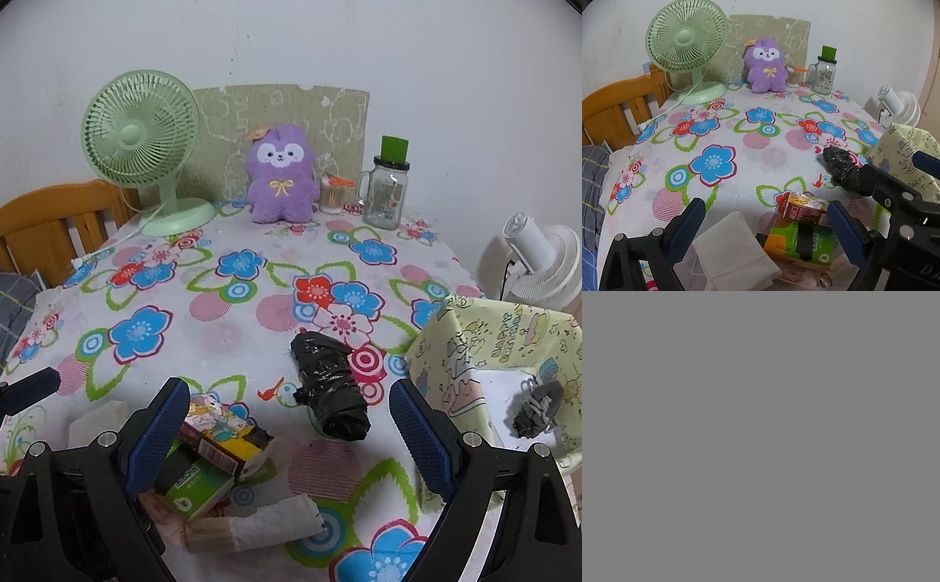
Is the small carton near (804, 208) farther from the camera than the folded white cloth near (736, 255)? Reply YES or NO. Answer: YES
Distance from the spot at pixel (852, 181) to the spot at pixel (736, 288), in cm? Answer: approx. 21.0 centimetres
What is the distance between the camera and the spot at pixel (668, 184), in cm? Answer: approx. 21.9 centimetres
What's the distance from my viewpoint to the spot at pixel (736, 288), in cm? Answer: approx. 9.8 centimetres
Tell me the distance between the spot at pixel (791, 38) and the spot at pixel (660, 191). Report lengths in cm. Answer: approx. 65.1 centimetres
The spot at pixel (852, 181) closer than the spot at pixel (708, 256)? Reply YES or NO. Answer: NO
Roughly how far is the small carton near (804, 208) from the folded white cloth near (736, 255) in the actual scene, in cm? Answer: approx. 8.5 centimetres
